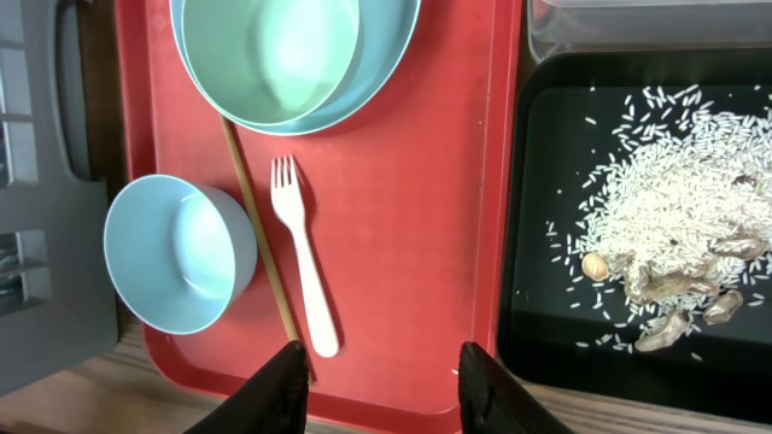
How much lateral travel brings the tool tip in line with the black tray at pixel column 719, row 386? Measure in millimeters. 200 millimeters to the right
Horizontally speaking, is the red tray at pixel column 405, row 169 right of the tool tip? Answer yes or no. yes
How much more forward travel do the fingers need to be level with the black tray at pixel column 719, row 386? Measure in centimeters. about 9.7 centimeters
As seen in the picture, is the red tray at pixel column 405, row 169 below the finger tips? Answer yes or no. no
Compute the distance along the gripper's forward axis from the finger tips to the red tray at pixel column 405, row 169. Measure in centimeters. about 18.9 centimeters
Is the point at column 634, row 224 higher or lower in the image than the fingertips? higher
